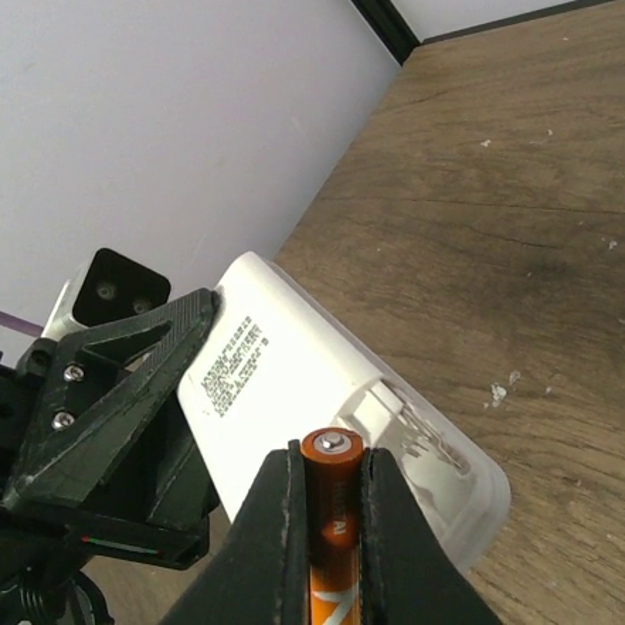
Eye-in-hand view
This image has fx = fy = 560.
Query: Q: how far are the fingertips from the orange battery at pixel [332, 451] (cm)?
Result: 1 cm in a straight line.
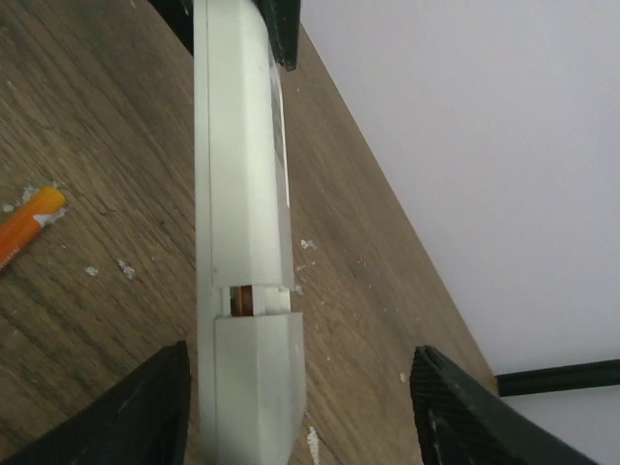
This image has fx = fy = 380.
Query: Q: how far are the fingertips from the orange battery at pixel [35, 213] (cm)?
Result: 12 cm in a straight line.
